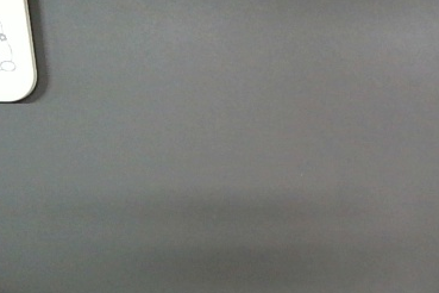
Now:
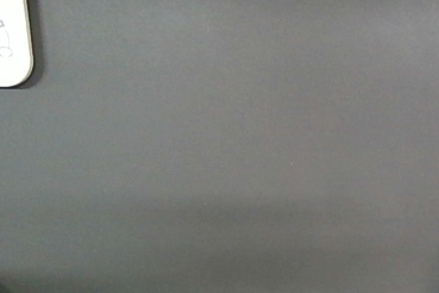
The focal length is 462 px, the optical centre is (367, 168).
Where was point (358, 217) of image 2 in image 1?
[370, 227]
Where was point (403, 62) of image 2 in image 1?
[414, 69]
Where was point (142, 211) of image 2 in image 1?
[149, 225]
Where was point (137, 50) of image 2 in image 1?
[142, 62]
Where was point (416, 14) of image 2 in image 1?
[427, 21]
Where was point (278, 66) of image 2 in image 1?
[286, 75]
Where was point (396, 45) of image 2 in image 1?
[406, 53]
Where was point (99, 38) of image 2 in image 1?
[103, 50]
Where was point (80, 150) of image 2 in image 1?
[85, 164]
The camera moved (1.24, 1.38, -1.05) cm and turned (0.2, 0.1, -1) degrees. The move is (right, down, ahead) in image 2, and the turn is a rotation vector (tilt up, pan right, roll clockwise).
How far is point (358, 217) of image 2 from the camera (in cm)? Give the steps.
In image 1: (370, 227)
Lens distortion: small
Corrected for the turn = (370, 227) rotated by (-0.2, -0.1, 1) degrees = (368, 229)
Parallax in y = 229 - 217 = 12 px
Pixels from centre = 229 - 168 = 61 px
Depth = (focal length * move down - pixels from centre * move ahead) / parallax = (462 * 1.38 - 61 * (-1.05)) / 12 = (637.56 - (-64.05)) / 12 = 701.61 / 12 = 58.5 cm
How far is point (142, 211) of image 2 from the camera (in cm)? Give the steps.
In image 1: (149, 225)
Lens distortion: small
Corrected for the turn = (149, 225) rotated by (-0.2, -0.1, 1) degrees = (147, 223)
Parallax in y = 223 - 211 = 12 px
Pixels from centre = 223 - 168 = 55 px
Depth = (focal length * move down - pixels from centre * move ahead) / parallax = (462 * 1.38 - 55 * (-1.05)) / 12 = (637.56 - (-57.75)) / 12 = 695.31 / 12 = 57.9 cm
